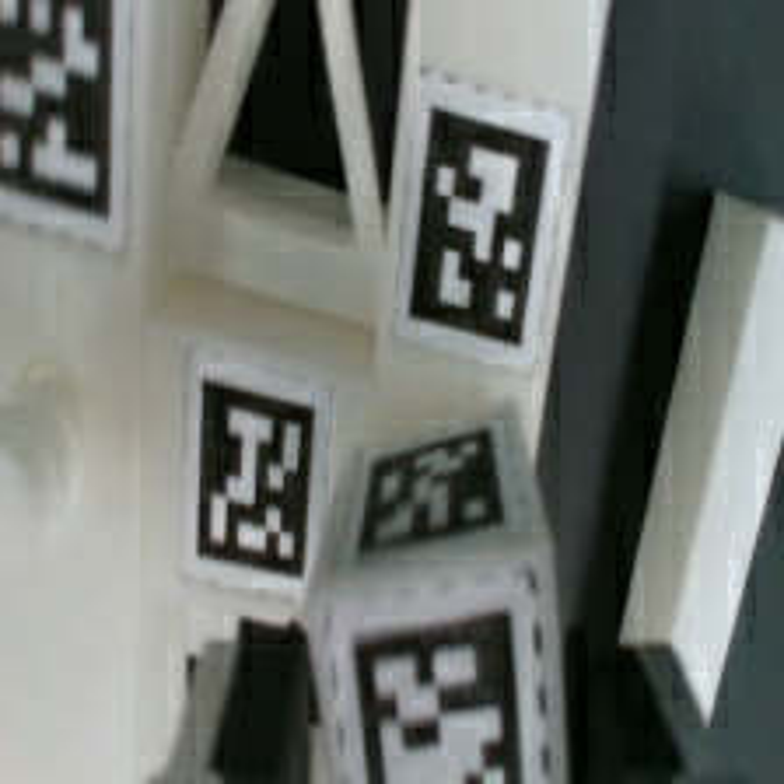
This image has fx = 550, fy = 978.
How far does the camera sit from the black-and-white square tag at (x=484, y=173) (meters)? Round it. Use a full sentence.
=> The z-distance from the camera to the black-and-white square tag at (x=484, y=173) is 0.09 meters.
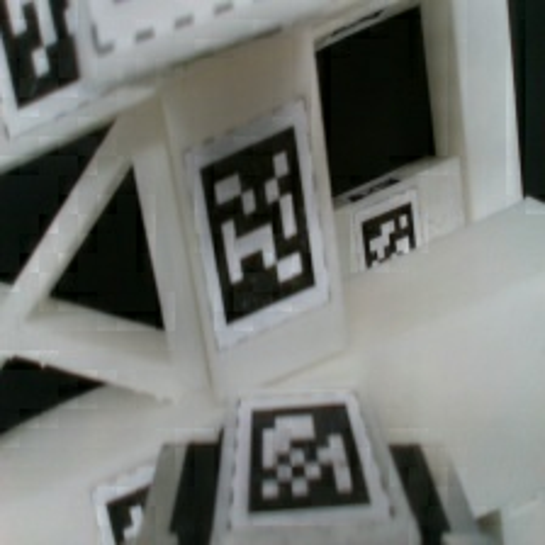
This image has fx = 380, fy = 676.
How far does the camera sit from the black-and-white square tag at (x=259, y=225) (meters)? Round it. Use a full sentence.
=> The z-distance from the camera to the black-and-white square tag at (x=259, y=225) is 0.08 meters.
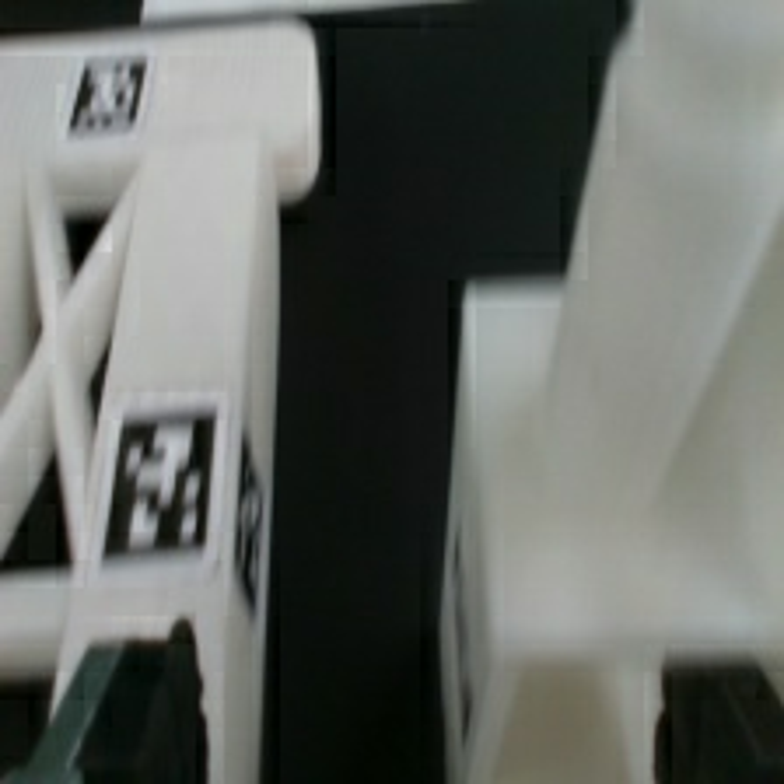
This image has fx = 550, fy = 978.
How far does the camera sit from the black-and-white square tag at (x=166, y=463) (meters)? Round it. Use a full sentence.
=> The z-distance from the camera to the black-and-white square tag at (x=166, y=463) is 0.11 meters.
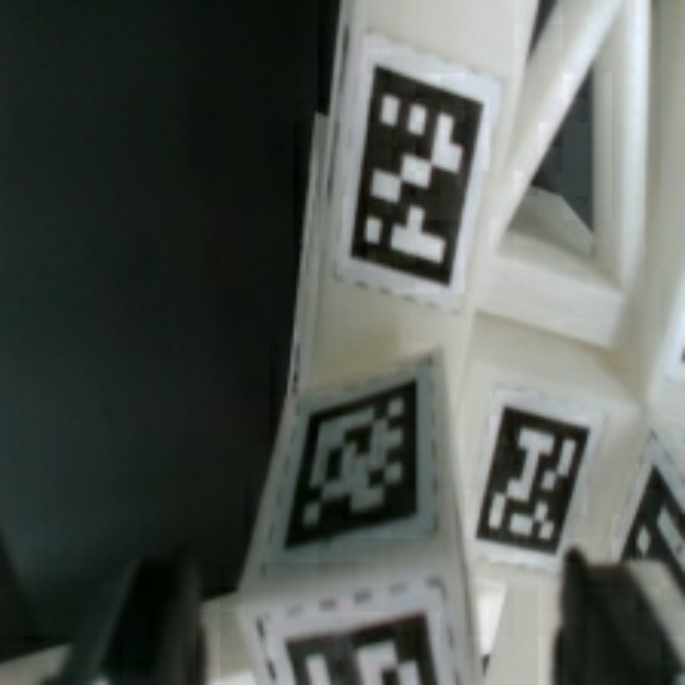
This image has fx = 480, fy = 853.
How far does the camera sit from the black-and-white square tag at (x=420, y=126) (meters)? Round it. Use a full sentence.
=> The z-distance from the camera to the black-and-white square tag at (x=420, y=126) is 0.08 meters.
